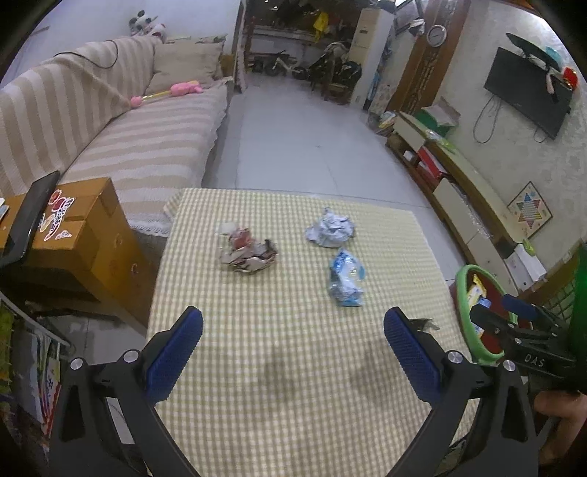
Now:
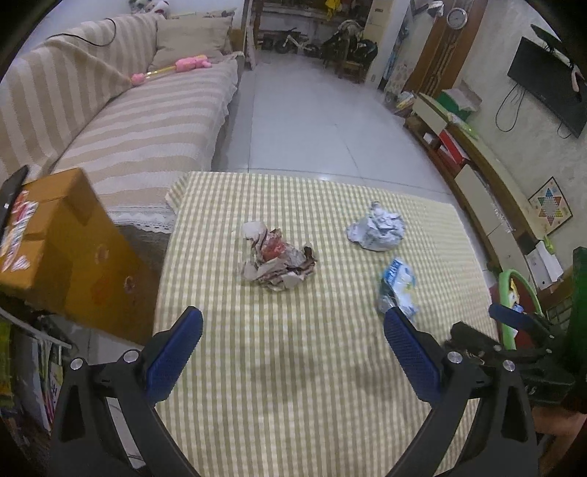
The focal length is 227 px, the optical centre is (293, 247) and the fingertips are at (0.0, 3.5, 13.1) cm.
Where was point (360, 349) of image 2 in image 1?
[313, 321]
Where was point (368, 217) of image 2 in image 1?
[321, 220]
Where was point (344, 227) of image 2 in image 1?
[303, 229]
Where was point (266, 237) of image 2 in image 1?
[238, 232]
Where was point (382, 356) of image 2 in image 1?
[332, 328]
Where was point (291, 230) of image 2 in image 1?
[260, 232]
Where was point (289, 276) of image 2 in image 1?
[253, 259]
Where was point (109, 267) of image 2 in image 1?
[122, 252]
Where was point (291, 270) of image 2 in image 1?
[255, 256]
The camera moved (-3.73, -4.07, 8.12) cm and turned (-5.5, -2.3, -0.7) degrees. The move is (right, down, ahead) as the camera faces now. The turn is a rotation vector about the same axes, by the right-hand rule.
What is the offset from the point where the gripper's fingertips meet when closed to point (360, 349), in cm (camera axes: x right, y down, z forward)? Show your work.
Same point in image 1: (313, 321)
Lens distortion: too large to triangulate
Depth ≈ 23.0 cm
Right of the camera ≈ 7.6 cm
Down from the camera ≈ 11.5 cm
From the fingertips = (right, down, depth) - fingertips = (7.6, 11.5, 23.0) - (0.0, 3.5, 13.1) = (7.6, 8.0, 9.9) cm
Between the fingers? no
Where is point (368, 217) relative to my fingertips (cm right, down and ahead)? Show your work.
Same point in image 1: (321, 220)
Lens distortion: too large to triangulate
Depth ≈ 29.0 cm
Right of the camera ≈ 10.0 cm
Down from the camera ≈ -4.0 cm
From the fingertips = (right, down, depth) - fingertips = (10.0, -4.0, 29.0) - (0.0, 3.5, 13.1) = (10.0, -7.5, 15.9) cm
Between the fingers? no
